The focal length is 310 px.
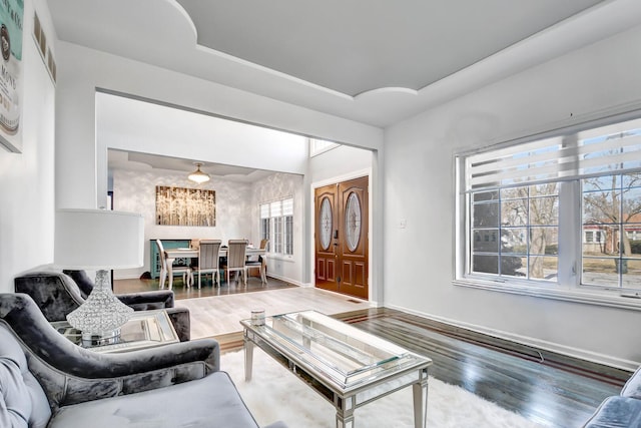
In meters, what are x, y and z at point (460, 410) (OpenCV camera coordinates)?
(0.86, 1.20, 1.91)

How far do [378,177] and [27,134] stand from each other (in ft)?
12.8

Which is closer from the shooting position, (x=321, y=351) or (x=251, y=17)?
(x=321, y=351)

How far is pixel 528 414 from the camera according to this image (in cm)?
187

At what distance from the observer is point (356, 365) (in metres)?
1.71

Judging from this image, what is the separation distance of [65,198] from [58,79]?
3.29ft

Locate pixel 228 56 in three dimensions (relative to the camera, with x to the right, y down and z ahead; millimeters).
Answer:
(-866, -1486, 2939)

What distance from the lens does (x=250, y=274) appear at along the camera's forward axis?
8320 mm

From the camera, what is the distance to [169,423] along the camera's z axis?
1.05m

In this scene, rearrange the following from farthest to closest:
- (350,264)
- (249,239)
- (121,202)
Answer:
(249,239), (121,202), (350,264)

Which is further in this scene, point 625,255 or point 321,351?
point 625,255

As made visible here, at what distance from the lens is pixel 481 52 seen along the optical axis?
293cm

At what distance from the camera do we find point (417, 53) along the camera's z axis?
117 inches

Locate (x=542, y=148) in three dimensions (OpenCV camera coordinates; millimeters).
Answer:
(2196, -645, 3080)

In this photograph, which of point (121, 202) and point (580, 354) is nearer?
point (580, 354)

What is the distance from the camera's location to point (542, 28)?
102 inches

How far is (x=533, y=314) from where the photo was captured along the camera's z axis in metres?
3.02

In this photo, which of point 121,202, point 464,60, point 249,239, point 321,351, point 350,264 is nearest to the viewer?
point 321,351

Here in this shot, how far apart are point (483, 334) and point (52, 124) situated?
4473mm

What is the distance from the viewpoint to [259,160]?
602 centimetres

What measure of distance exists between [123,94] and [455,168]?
360 centimetres

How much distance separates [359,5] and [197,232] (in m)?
7.48

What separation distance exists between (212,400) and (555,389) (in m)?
2.34
